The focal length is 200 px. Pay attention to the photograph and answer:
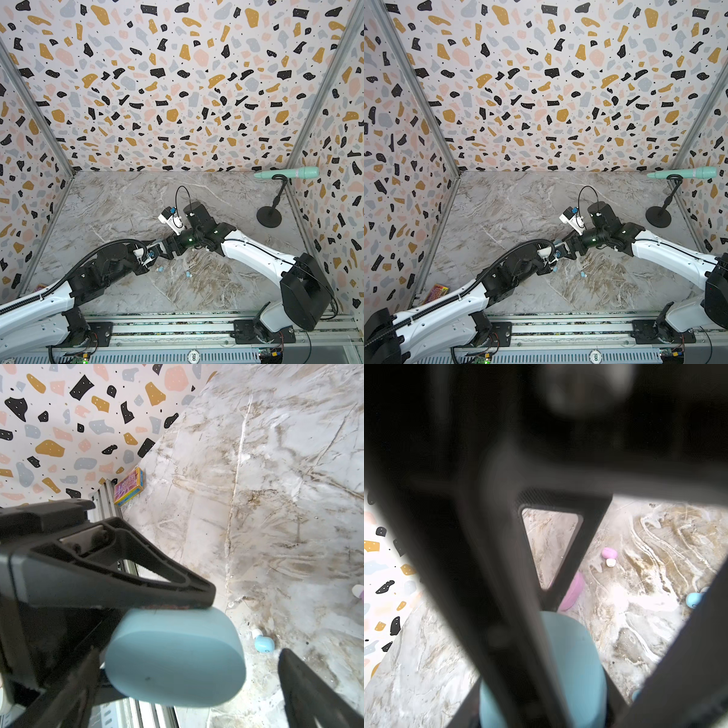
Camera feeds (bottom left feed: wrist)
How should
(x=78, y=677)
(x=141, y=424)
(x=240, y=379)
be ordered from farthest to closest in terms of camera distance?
(x=141, y=424)
(x=240, y=379)
(x=78, y=677)

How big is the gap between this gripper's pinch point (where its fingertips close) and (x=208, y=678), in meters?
0.015

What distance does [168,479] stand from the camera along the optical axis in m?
0.445

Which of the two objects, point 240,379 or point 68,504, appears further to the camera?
point 240,379

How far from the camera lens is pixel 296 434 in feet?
0.967

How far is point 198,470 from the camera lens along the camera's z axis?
39.7 centimetres

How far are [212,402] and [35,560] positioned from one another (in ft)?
1.587

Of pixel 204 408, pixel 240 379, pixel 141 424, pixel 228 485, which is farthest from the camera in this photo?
pixel 141 424

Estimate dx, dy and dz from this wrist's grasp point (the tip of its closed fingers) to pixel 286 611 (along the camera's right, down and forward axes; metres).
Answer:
(0.118, 0.021, 0.137)

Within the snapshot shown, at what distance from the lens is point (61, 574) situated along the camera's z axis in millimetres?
81

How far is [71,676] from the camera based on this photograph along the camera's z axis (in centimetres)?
7.7

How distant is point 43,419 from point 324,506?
59.4cm

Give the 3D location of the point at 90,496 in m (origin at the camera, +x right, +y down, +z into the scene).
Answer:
(-0.285, -0.144, 0.648)

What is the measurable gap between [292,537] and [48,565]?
0.259 m

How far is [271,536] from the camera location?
27.0cm

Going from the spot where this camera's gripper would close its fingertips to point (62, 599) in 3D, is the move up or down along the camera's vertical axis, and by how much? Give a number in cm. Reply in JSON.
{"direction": "up", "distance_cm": 2.9}

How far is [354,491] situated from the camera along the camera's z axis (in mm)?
229

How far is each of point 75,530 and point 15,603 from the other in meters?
0.041

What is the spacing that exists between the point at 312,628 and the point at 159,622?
20.3 centimetres

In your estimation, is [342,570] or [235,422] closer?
[342,570]

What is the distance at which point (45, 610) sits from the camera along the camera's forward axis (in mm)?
96

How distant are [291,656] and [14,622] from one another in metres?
0.119

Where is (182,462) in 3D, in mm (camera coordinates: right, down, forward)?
(0, -167, 437)

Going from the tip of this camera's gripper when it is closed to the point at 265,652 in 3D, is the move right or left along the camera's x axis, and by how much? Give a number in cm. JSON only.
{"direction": "right", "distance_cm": 9.4}

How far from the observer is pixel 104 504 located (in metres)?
0.581

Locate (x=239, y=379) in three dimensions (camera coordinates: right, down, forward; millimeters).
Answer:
(119, -319, 410)

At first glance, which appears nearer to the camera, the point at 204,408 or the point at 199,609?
the point at 199,609
